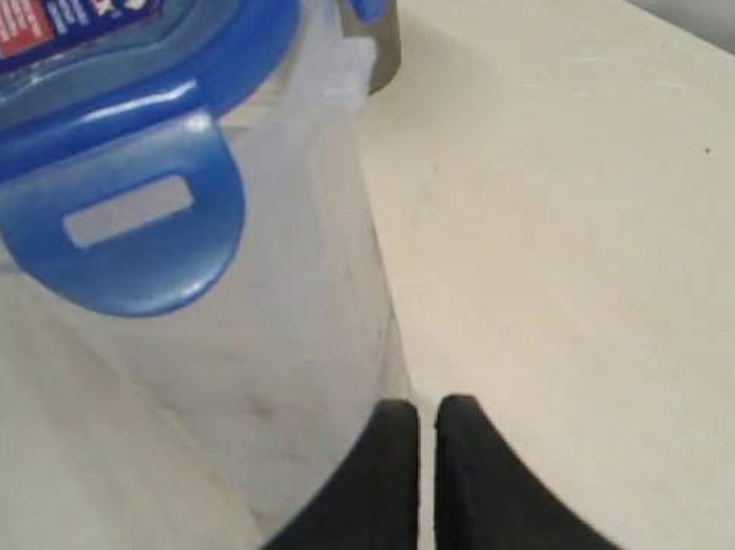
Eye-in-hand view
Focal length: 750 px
direct distance the lid at pixel 83,47–point 69,116 (millimeters): 16
farther target (point 371,2, point 69,116): point 371,2
shallower of point 288,273 and the lid at pixel 83,47: lid at pixel 83,47
point 177,483 depth (from camera) (millimeters): 275
closer to viewer point 171,267 vs point 714,395: point 171,267
straight-line distance point 177,483 to point 600,454 (millimeters): 150
